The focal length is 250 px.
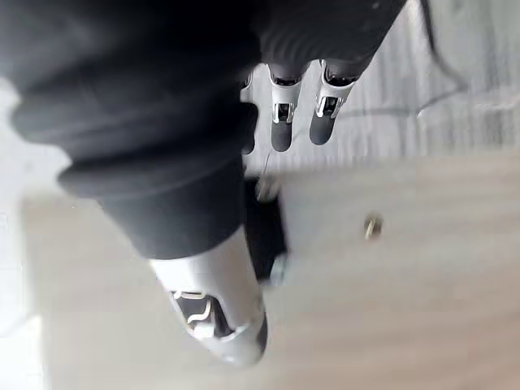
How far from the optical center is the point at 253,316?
3.21 inches

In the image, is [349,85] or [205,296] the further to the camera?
[349,85]

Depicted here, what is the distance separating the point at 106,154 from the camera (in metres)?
0.048

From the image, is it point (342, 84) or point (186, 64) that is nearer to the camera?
point (186, 64)

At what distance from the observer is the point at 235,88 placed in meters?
0.055

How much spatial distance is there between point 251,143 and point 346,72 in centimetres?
8.2

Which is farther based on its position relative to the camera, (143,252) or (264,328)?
(264,328)

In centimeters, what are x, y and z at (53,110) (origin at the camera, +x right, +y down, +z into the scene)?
(-3.5, -1.6, 4.3)

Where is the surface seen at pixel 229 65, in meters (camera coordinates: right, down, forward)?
(-0.005, -0.029, 0.051)

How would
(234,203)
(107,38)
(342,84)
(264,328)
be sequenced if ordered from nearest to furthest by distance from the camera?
(107,38) < (234,203) < (264,328) < (342,84)

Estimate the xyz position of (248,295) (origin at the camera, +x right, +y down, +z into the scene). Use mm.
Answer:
(-1, 29, 78)

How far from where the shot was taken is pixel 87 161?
0.158 ft

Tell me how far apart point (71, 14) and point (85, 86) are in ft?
0.034

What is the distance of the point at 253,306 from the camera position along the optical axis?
0.266 ft

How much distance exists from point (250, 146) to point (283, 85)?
9.9 centimetres

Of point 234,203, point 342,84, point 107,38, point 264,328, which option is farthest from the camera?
point 342,84

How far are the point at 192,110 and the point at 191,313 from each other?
0.056m

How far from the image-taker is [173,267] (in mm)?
63

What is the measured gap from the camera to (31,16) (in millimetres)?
37

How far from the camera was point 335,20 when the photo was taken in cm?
6.0

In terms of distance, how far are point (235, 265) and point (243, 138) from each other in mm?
35

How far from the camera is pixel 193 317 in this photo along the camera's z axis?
7.2 centimetres
